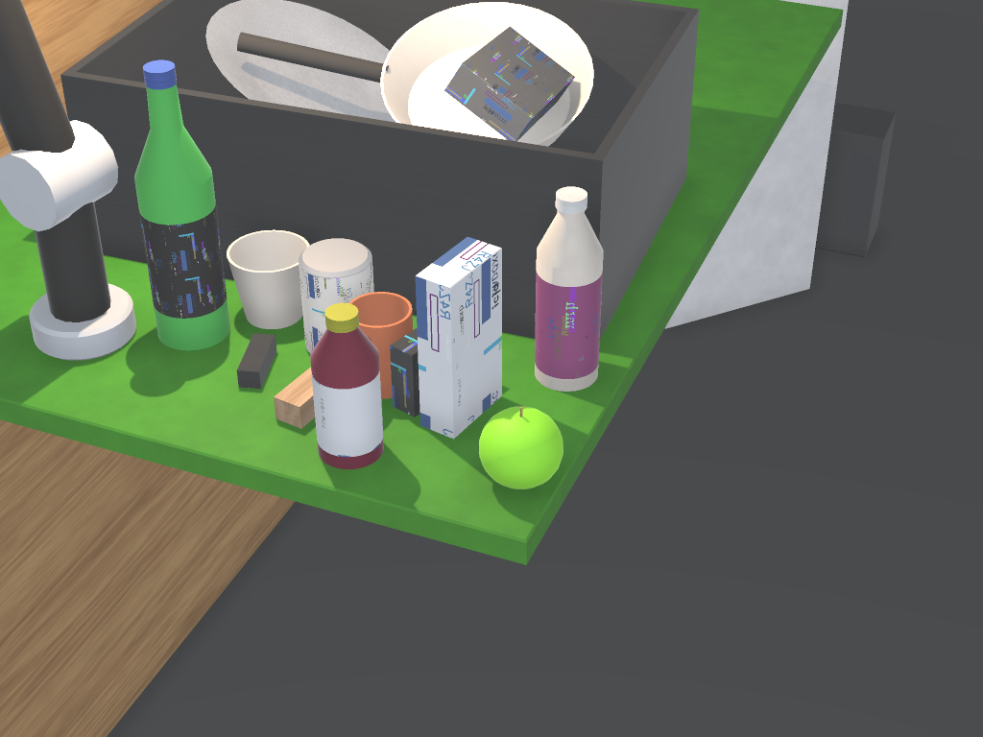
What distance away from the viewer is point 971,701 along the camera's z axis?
2489 mm

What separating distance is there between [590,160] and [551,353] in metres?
0.193

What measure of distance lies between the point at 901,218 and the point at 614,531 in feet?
4.504

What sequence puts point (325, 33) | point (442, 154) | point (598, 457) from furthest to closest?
point (598, 457), point (325, 33), point (442, 154)

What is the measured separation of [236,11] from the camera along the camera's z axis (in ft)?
6.103

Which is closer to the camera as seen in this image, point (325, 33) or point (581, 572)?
point (325, 33)

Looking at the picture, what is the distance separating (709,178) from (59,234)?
805mm

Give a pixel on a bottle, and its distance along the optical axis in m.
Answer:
(347, 392), 1.412 m

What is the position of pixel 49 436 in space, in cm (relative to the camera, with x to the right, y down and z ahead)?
(-59.6, 9.1, 210.8)

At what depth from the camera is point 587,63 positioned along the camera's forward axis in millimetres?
1762

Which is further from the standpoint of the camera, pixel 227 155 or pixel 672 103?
pixel 672 103

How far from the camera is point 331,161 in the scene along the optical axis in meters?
1.606

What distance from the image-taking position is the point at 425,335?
1451mm

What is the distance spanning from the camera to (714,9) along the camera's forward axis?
237.7 cm

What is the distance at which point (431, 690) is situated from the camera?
2.510 m

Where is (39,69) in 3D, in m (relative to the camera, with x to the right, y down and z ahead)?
(-0.429, -0.284, 1.485)

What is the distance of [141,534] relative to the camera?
2.396m

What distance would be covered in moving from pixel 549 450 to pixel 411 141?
1.194ft
